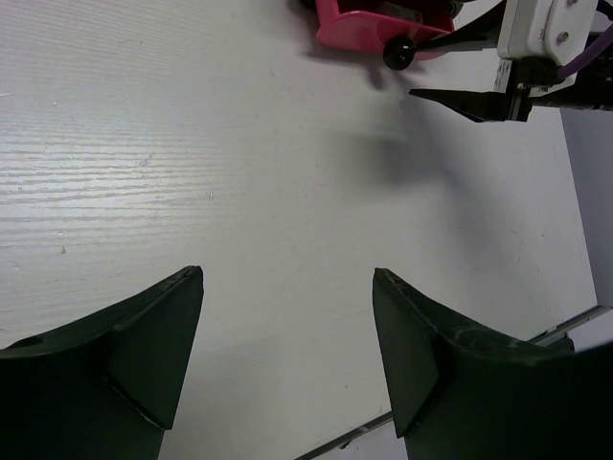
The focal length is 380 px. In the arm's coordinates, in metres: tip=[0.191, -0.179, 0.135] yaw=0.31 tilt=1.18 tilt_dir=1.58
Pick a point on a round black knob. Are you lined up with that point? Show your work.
Round black knob: pixel (398, 52)
Where the gripper would land, going straight down: (182, 288)
Gap right in the image ≈ 0.172 m
Gap up in the image ≈ 0.221 m
Image right, in the arm's axes = (cos(yaw), sin(yaw)) = (cos(0.31), sin(0.31)) = (0.952, 0.305)
Image up, in the arm's axes = (-sin(yaw), cos(yaw)) = (-0.305, 0.952)
Move = gap right · image right + gap up · image up = 0.172 · (0.952, 0.305) + 0.221 · (-0.305, 0.952) = (0.096, 0.263) m
New position = tip + move = (0.191, -0.179) + (0.096, 0.263) = (0.287, 0.084) m
Distance to move = √(0.096² + 0.263²) = 0.280 m
Lined up (within 0.02 m)? 0.280 ≥ 0.02, so no
